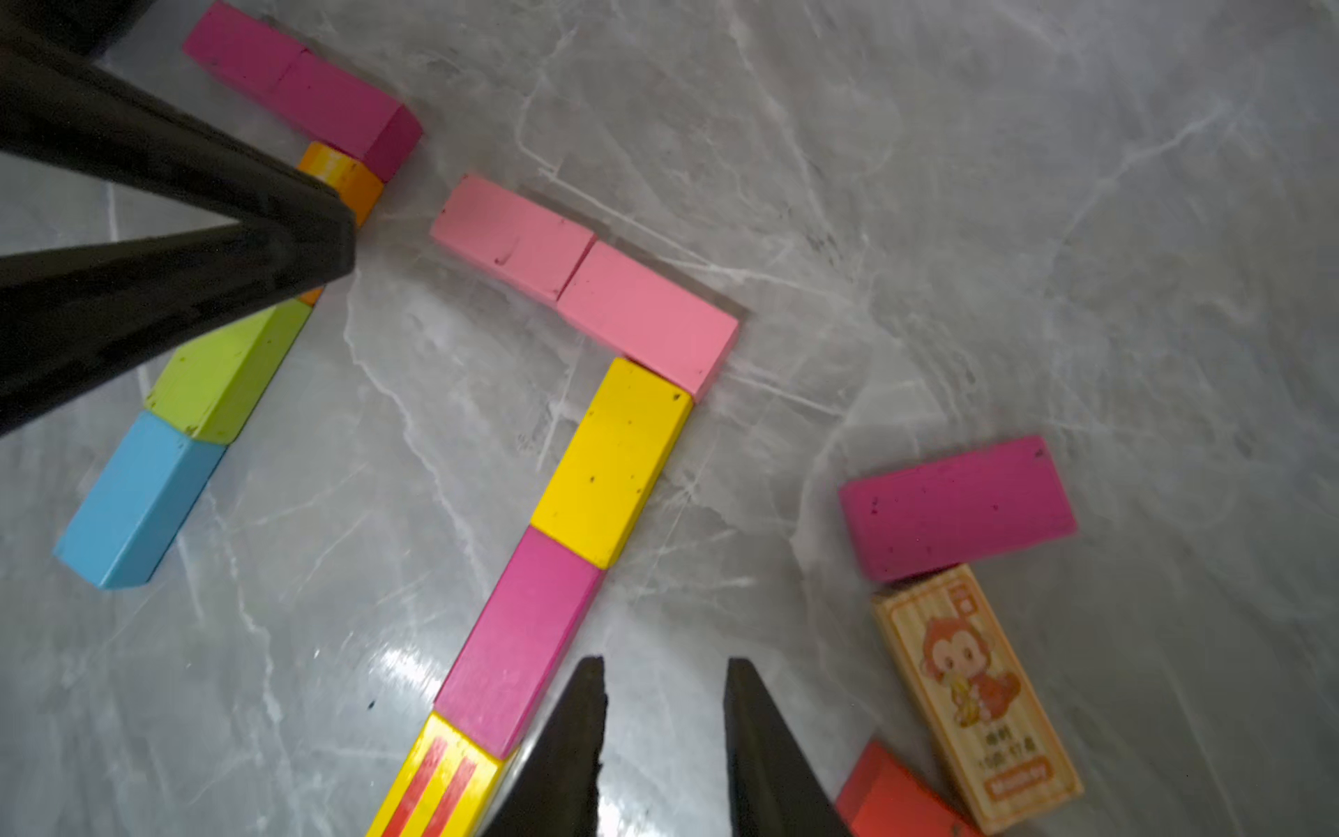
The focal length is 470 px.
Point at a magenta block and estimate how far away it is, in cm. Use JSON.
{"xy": [983, 503], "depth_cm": 14.1}
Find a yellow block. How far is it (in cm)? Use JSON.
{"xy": [597, 492], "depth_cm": 15.5}
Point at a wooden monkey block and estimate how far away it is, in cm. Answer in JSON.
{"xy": [1015, 777], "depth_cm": 12.8}
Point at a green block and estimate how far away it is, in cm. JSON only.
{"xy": [211, 385], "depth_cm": 17.9}
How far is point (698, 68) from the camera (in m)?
0.20
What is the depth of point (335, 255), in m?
0.10
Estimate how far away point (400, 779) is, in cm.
14.6
